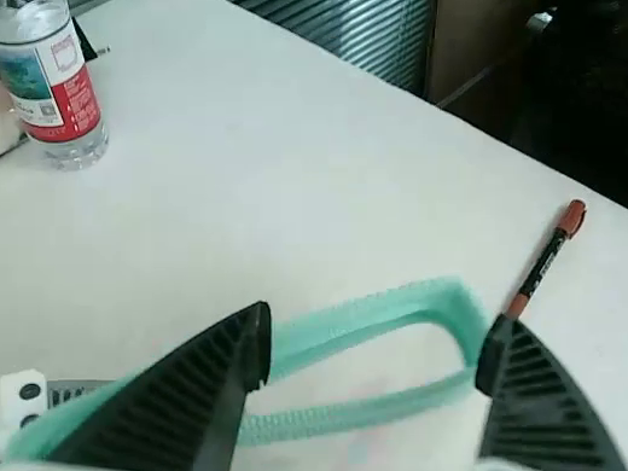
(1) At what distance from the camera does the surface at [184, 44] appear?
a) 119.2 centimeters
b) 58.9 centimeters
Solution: b) 58.9 centimeters
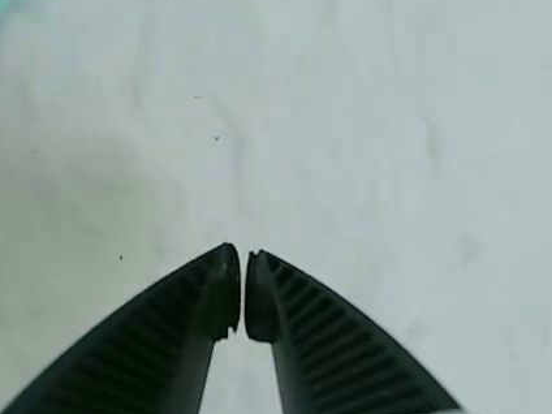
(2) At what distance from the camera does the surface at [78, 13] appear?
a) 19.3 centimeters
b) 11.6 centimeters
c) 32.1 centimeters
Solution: a) 19.3 centimeters
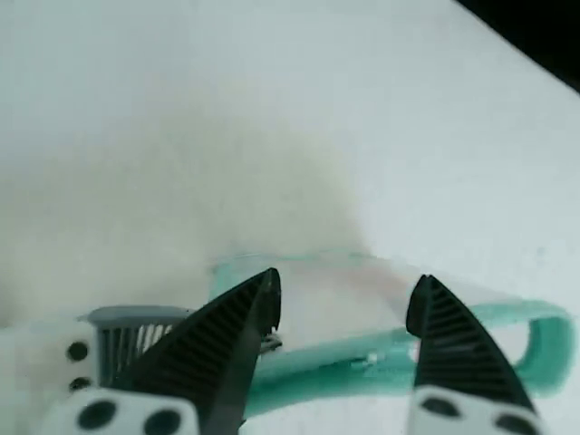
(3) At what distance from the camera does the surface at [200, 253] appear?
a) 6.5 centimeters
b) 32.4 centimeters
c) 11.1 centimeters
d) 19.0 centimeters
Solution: b) 32.4 centimeters
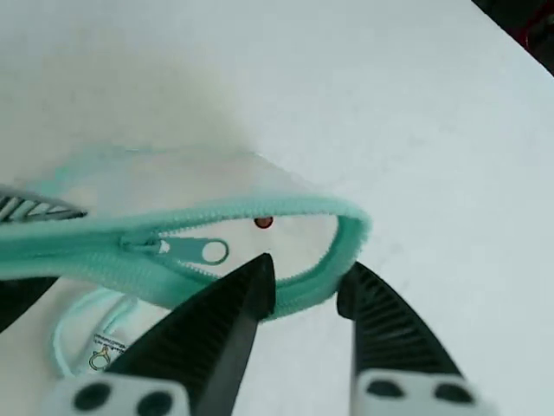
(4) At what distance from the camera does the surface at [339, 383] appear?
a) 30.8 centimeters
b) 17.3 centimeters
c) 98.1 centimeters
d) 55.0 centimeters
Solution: a) 30.8 centimeters
